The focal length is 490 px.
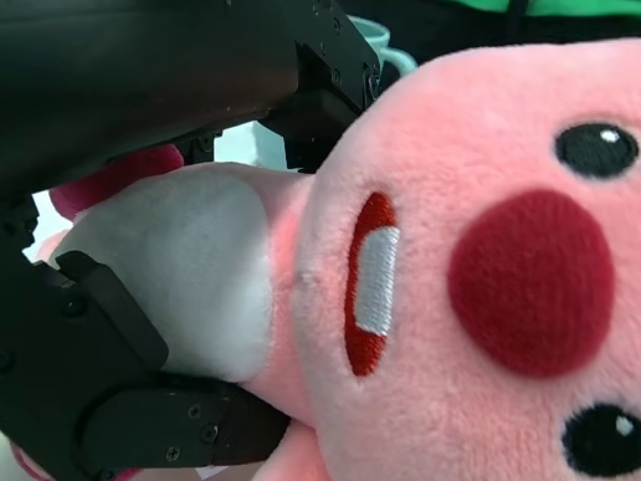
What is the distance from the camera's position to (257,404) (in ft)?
0.334

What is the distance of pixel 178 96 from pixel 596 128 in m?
0.059

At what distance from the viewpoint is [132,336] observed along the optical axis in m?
0.088

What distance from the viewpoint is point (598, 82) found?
69mm

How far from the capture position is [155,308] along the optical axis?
3.68 inches

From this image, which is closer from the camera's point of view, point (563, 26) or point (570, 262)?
point (570, 262)

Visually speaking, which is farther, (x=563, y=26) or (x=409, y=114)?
(x=563, y=26)

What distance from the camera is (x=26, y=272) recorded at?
0.076 m

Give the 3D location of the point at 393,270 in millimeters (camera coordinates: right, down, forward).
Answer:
(11, 4, 74)

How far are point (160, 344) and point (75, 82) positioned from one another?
2.02 inches

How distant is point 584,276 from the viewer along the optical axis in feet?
0.201

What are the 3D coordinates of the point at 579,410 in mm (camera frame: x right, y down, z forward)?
(32, 21, 63)

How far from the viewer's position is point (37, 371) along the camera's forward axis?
79 millimetres

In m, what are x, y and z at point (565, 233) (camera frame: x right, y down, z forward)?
(0.031, -0.001, 0.063)

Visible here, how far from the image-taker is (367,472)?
7.5 centimetres

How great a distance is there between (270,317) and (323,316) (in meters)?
0.013

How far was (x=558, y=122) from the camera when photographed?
0.226ft

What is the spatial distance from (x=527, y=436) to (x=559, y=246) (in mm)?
25

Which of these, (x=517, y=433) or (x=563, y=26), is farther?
(x=563, y=26)

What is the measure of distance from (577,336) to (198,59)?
63mm
